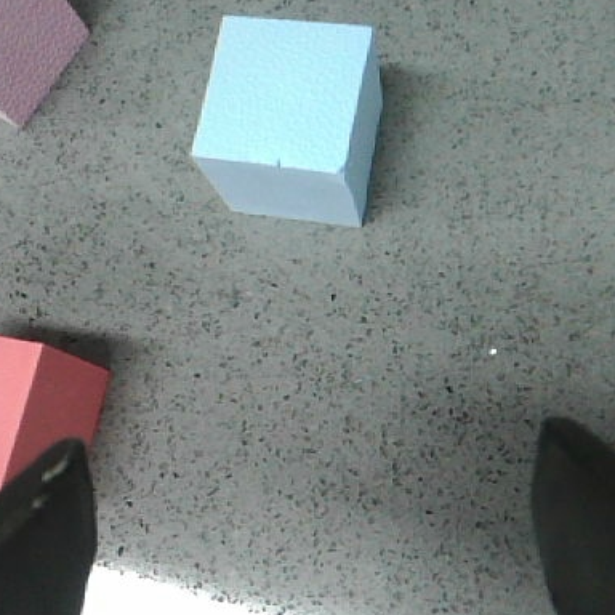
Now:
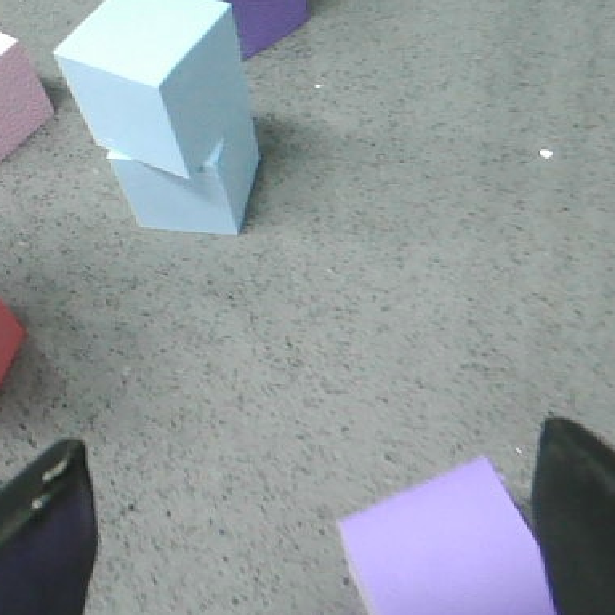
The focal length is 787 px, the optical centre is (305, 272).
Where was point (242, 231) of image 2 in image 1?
[367, 219]
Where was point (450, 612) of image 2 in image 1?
out of view
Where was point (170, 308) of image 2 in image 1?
[287, 335]
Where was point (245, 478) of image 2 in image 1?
[414, 577]
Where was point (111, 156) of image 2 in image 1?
[196, 157]
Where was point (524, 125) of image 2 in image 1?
out of view
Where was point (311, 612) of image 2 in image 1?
out of view
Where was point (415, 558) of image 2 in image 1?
out of view
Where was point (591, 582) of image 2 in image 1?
on the gripper
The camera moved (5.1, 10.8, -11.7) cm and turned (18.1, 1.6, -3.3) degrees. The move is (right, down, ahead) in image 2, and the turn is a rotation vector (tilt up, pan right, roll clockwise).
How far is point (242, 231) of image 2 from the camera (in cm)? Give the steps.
In image 1: (367, 219)
Lens distortion: small
With the camera's turn undone = (367, 219) rotated by (-18.1, -1.6, 3.3) degrees = (342, 475)
Disparity in y = 475 - 231 = 244 px
Pixels from centre = 475 - 272 = 203 px
Depth = (focal length * move down - pixels from centre * move ahead) / disparity = (787 * 10.8 - 203 * (-11.7)) / 244 = (8499.6 - (-2375.1)) / 244 = 10874.7 / 244 = 44.6 cm
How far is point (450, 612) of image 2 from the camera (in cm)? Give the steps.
In image 1: out of view, so can't triangulate
Depth ≈ 26.5 cm
